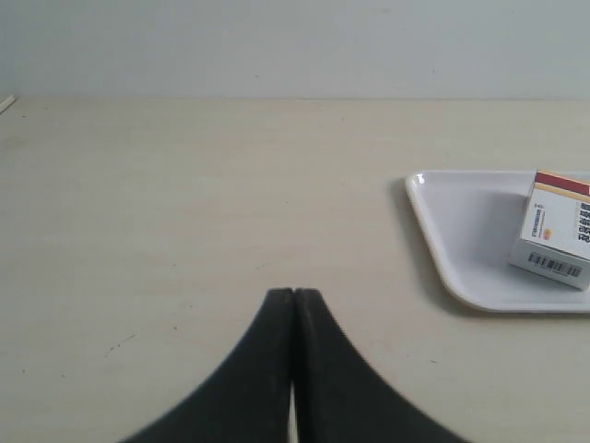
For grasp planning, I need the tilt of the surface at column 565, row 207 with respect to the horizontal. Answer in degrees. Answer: 0 deg
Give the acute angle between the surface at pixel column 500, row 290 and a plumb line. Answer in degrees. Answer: 90 deg
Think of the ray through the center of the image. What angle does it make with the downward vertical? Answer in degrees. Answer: 52 deg
